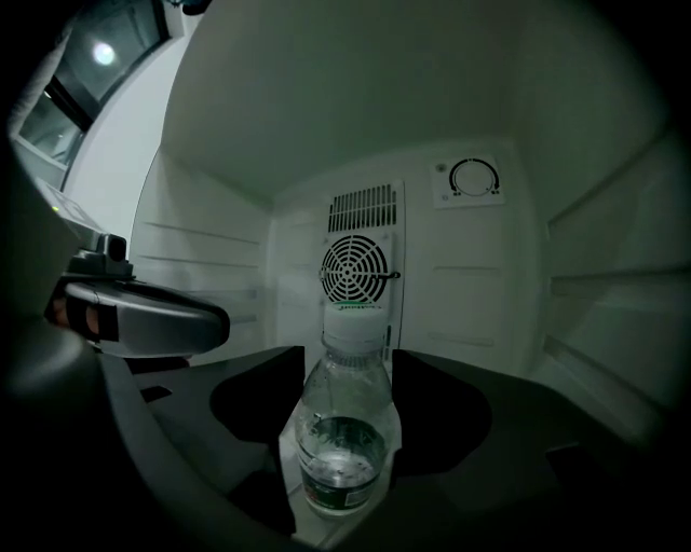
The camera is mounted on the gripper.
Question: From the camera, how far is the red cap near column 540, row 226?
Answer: Not found.

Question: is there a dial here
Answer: Yes.

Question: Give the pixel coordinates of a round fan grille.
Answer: column 361, row 268

